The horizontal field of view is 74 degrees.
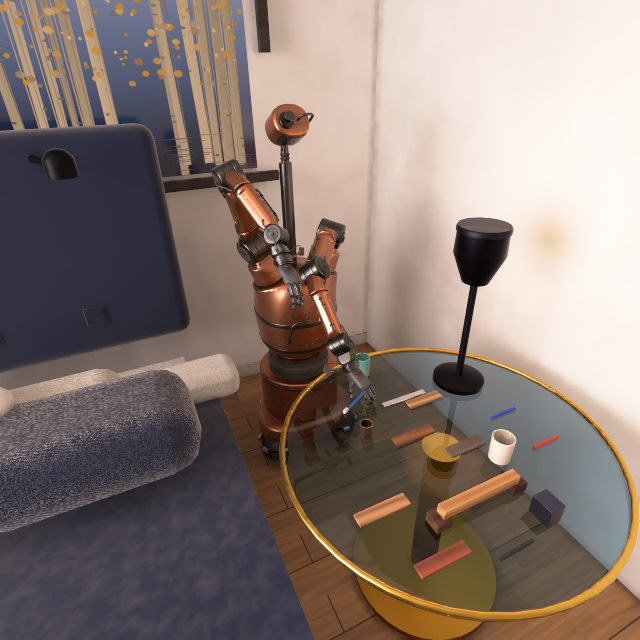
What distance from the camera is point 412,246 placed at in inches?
93.92

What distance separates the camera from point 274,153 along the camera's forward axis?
2.285 metres

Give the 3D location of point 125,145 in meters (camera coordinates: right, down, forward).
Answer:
(-0.752, -0.674, 1.632)

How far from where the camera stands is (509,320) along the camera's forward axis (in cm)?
185.8

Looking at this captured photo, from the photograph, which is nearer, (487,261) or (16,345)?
(487,261)

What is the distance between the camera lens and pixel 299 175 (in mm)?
2399

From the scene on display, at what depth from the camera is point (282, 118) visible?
151.3cm

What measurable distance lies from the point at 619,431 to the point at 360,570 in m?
1.113

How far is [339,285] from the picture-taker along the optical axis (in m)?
2.858

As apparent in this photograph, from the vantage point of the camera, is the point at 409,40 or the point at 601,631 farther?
the point at 409,40

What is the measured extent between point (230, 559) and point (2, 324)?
1.366 m

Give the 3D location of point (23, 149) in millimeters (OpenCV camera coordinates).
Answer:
(-1058, -608, 1506)

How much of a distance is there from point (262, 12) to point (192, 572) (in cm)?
220.7

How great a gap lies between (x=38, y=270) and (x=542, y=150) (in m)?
1.989

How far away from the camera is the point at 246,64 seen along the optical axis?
1.967 metres

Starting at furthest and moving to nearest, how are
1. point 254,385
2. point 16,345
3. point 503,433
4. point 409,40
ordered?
point 254,385 → point 409,40 → point 16,345 → point 503,433

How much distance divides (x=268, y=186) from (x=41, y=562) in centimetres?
190.8

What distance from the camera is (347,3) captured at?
2110 millimetres

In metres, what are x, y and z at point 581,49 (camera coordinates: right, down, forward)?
(0.826, -0.854, 1.333)

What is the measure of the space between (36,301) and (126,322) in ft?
1.163

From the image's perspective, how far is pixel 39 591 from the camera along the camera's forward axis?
1068 millimetres

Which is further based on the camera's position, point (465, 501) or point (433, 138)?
point (433, 138)

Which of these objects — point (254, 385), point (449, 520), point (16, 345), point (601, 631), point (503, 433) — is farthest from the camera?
point (254, 385)
